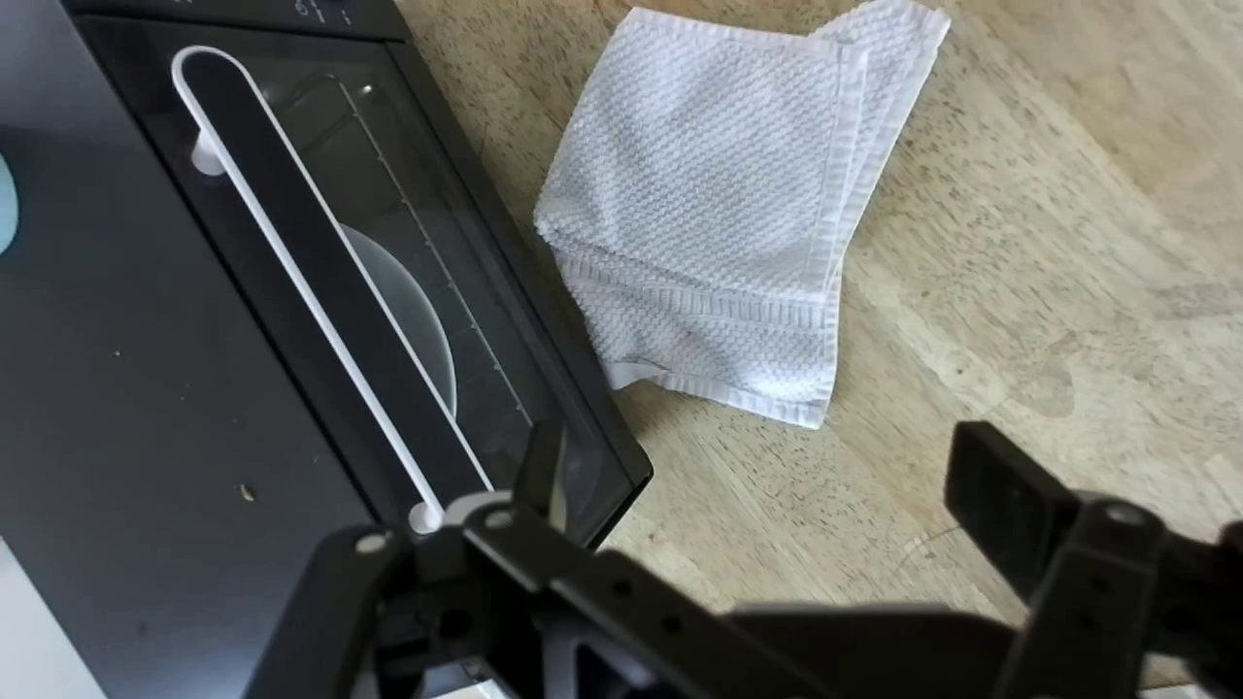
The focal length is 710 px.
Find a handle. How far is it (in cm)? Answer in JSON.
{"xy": [244, 149], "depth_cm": 23.2}
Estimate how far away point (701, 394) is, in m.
0.42
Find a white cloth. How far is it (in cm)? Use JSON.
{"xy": [731, 132], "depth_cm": 37.0}
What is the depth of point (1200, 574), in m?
0.11
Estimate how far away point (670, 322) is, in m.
0.41
